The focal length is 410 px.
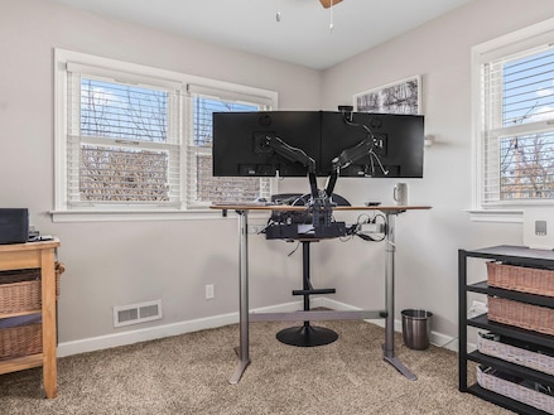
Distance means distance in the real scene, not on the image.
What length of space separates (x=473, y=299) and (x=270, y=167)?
5.58ft

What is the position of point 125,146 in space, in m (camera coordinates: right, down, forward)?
(-1.16, -0.47, 3.23)

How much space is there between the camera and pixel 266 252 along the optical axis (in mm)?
3966

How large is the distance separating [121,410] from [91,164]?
67.9 inches

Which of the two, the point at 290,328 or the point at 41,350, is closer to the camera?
the point at 41,350

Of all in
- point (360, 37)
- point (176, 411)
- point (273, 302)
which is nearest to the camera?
point (176, 411)

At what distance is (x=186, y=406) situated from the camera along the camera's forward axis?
2.23 meters

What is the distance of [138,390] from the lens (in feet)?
8.01

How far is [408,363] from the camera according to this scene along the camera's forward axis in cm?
274

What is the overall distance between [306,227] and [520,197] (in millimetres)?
1410

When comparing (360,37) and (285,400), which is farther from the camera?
(360,37)

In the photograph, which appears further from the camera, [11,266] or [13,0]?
[13,0]

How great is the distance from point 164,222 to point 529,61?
2.85 m

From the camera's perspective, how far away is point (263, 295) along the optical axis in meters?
3.95

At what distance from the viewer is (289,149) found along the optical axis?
99.7 inches

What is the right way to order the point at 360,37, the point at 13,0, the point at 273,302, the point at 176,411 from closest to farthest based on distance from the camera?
the point at 176,411
the point at 13,0
the point at 360,37
the point at 273,302

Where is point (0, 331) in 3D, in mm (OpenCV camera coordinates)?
(-1479, 660, 2313)

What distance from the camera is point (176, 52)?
341cm

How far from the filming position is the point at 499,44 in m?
2.63

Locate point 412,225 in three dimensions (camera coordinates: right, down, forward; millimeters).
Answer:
(1100, 140, 3316)

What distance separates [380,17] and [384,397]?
259cm

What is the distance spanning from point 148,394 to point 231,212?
1686 mm

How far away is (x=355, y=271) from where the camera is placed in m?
3.92
